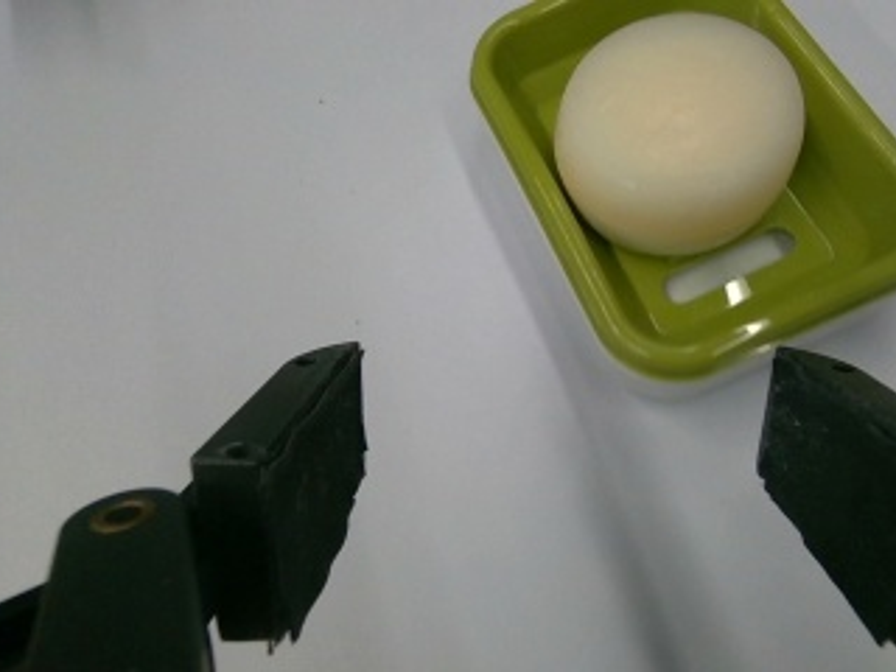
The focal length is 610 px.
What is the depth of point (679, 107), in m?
0.158
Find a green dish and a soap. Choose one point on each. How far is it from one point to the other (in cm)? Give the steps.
Green dish: at (875, 211), depth ≈ 16.7 cm
Soap: at (679, 133), depth ≈ 15.6 cm
Gap across the image ≈ 6.0 cm
Depth gap = 16.7 - 15.6 = 1.1 cm
Total distance = √(gap across the image² + depth gap²) = √(6.0² + 1.1²) = 6.1 cm
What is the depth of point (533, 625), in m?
0.169
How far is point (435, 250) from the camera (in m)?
0.212
